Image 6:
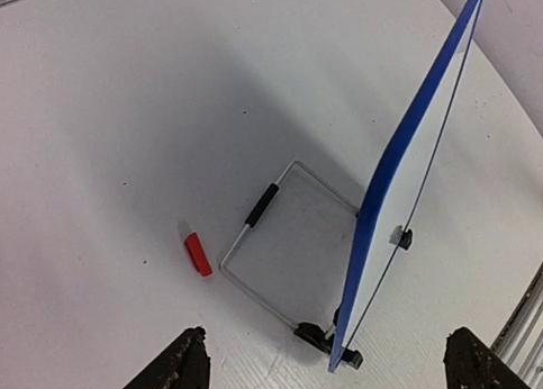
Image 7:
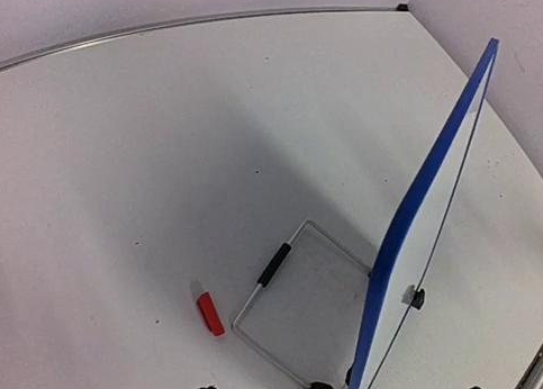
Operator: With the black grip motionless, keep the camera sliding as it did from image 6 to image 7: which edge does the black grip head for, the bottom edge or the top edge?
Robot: the bottom edge
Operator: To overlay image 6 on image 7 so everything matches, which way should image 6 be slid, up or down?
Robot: down
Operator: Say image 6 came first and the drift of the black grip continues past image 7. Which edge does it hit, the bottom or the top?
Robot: the bottom
